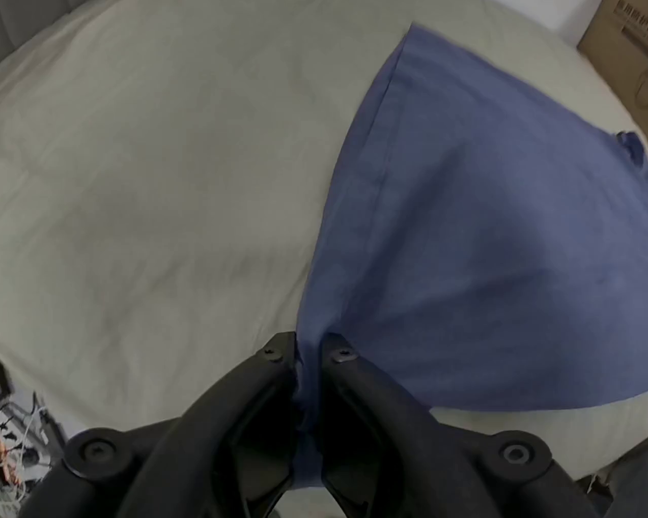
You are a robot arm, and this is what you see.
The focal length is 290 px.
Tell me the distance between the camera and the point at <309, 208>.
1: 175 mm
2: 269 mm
1
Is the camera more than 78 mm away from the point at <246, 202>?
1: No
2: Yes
2
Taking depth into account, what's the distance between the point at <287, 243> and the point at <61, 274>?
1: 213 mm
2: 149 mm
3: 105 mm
2
